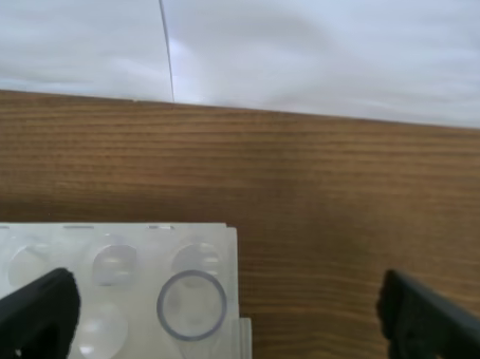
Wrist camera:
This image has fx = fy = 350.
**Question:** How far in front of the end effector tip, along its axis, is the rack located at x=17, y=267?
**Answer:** roughly 1.7 centimetres

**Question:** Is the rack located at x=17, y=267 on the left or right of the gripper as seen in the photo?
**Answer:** left

